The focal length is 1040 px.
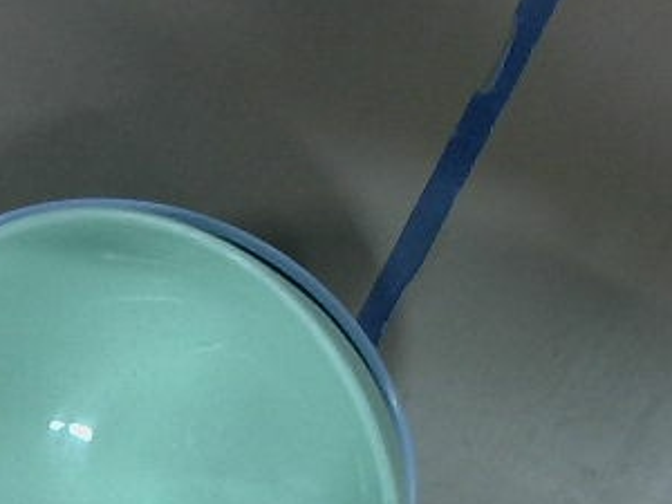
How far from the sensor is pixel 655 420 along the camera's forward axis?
12.83 inches

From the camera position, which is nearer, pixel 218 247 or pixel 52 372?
pixel 218 247

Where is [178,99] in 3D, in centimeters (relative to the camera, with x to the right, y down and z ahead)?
(-4.7, -4.5, 31.3)

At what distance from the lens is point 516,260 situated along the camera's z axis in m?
0.319

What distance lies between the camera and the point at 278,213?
318mm

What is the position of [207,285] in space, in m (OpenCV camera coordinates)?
(-0.037, 0.010, 0.302)

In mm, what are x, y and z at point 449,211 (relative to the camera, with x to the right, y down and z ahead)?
(34, -12, 317)

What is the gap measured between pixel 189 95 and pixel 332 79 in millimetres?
43

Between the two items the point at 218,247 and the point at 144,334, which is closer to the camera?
the point at 218,247

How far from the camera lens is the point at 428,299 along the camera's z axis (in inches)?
12.65

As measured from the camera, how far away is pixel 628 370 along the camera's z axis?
32.3 cm

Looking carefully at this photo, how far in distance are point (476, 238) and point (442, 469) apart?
75mm

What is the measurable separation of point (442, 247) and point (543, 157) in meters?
0.040

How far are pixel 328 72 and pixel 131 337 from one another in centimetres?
9.9

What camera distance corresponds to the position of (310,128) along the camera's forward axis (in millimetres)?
314

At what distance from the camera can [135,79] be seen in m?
0.312

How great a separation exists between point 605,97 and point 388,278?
0.084 meters

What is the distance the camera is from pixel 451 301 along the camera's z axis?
32.1 cm

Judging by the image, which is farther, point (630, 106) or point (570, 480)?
point (570, 480)

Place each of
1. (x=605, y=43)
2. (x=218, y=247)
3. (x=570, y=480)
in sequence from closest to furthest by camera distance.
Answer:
(x=218, y=247), (x=605, y=43), (x=570, y=480)

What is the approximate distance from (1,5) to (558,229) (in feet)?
0.580

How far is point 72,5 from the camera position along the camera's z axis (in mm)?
309

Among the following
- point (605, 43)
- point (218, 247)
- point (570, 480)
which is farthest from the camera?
point (570, 480)
